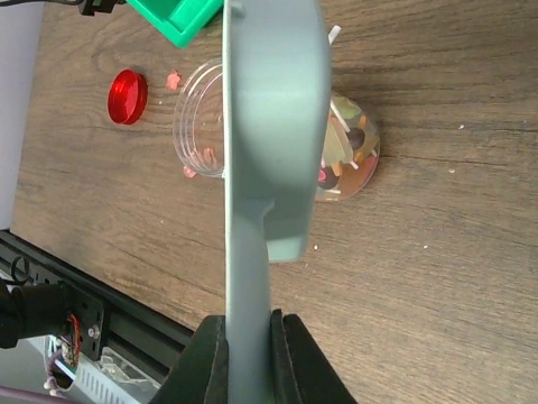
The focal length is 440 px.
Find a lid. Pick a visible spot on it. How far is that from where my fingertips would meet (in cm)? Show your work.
Where the fingertips would meet: at (250, 339), depth ≈ 9.5 cm
Lid: at (129, 89), depth ≈ 52.0 cm
Forward = object depth − fingertip depth = 52.0 − 9.5 = 42.5 cm
Right of the fingertips ≈ -13.7 cm
Down from the fingertips ≈ -14.4 cm
Total distance = √(forward² + right² + down²) = √(42.5² + (-13.7)² + (-14.4)²) = 46.9 cm
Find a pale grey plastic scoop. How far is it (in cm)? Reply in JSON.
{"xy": [276, 52], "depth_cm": 9.3}
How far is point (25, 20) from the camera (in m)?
0.769
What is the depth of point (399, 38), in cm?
29.7
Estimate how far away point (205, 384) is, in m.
0.064
